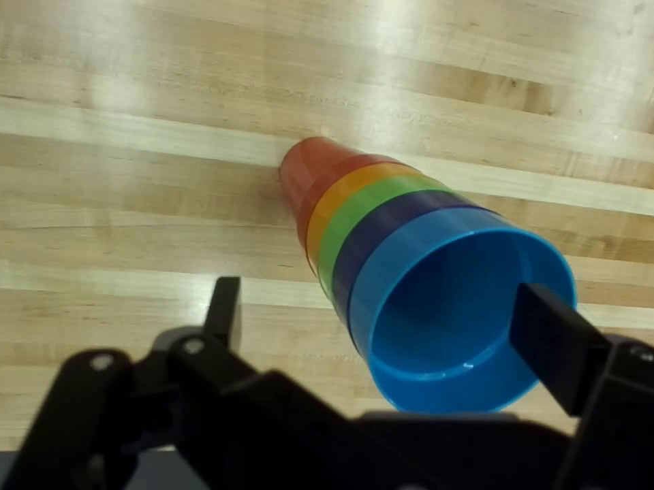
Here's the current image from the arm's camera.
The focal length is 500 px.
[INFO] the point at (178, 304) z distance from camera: 18 in.
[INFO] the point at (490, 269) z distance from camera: 10 in.
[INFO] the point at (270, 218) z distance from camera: 17 in.
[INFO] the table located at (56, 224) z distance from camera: 15 in.
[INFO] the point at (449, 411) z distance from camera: 9 in.
